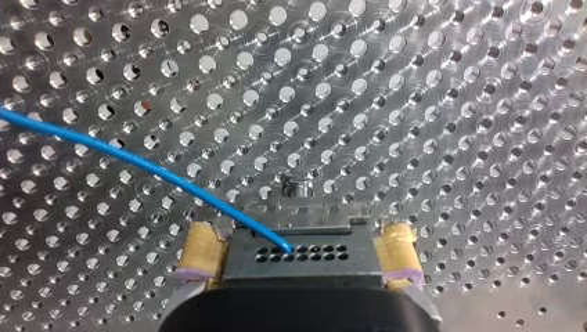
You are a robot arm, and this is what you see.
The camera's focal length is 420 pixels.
> Is the spot at (486, 281) at less than 6.5 inches from the camera?
A. Yes
B. No
B.
> What's the z-distance of the spot at (522, 233) from the camera?
A. 5 inches
B. 11 inches
C. 22 inches
D. 45 inches
B.
> Is the distance from the camera to the spot at (517, 199) smaller than the distance from the camera to the spot at (283, 35)?
A. No
B. Yes
A.
> I want to know how far the spot at (46, 78) is from the camera.
A. 24 inches
B. 14 inches
C. 9 inches
D. 39 inches
C.
> If I'm looking through this camera, how far away is the spot at (346, 62)?
A. 9 inches
B. 4 inches
C. 6 inches
D. 2 inches
A.
> What is the distance between the spot at (46, 78) and the spot at (522, 233), measured point to point?
A. 12 inches
B. 6 inches
A.
